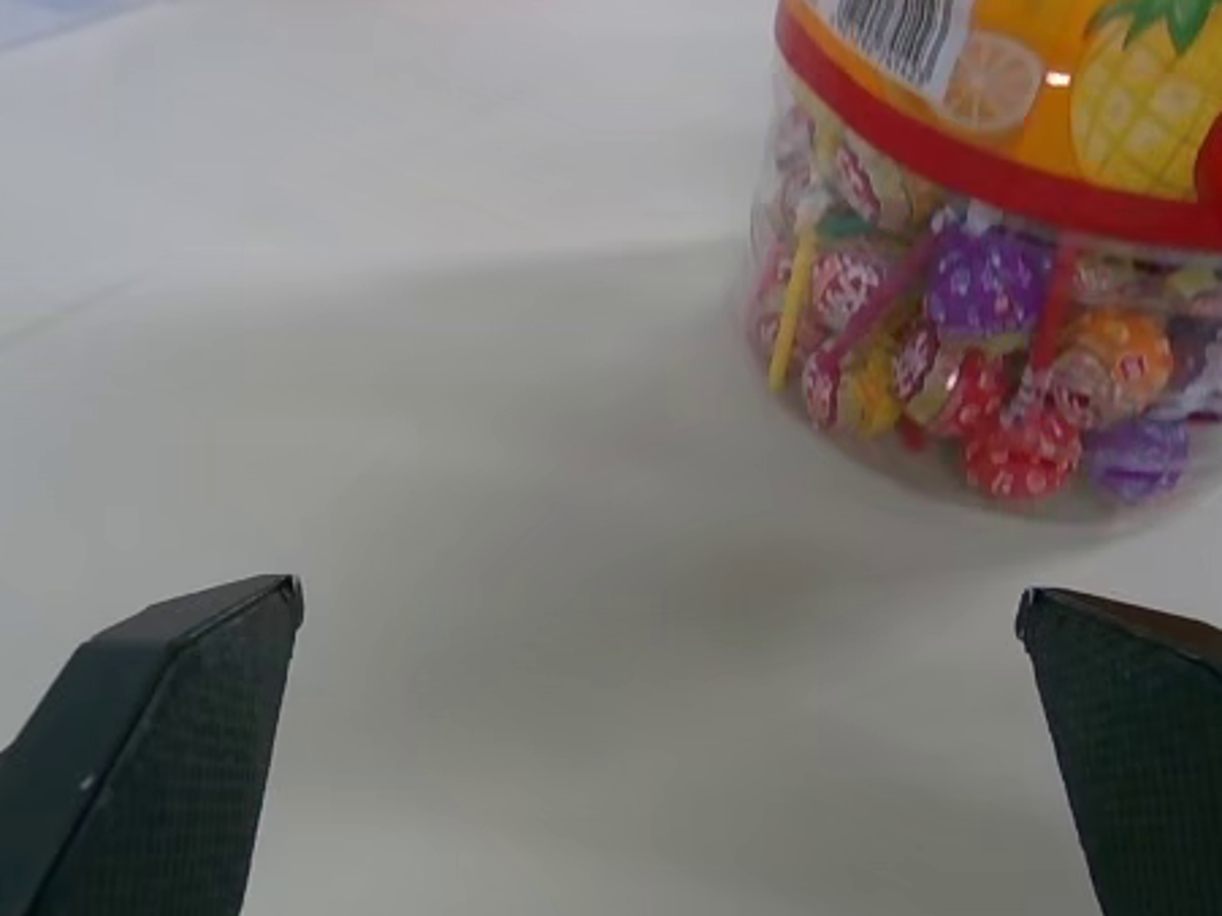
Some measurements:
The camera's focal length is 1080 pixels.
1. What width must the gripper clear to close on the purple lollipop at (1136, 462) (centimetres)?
2.0 cm
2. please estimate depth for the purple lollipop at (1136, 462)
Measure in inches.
8.0 in
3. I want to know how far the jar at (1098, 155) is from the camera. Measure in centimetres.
16.5 cm
